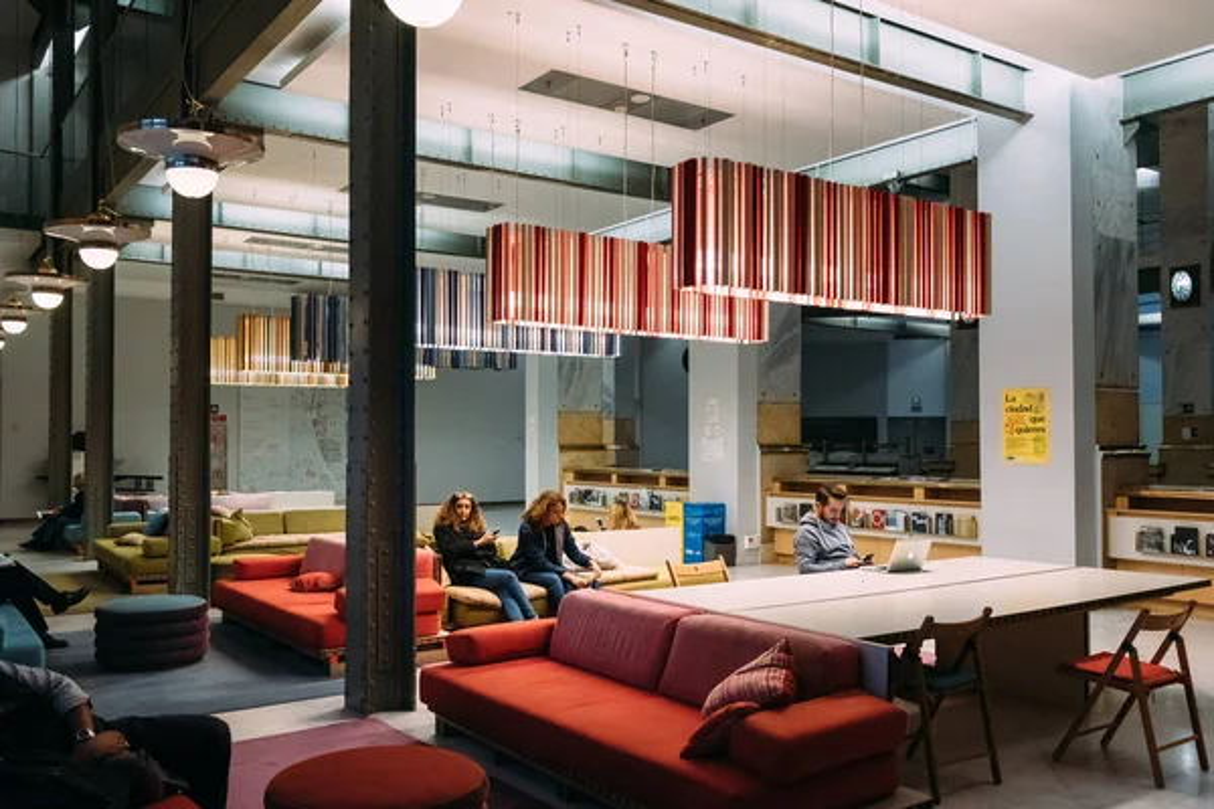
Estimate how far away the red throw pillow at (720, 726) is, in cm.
414.1
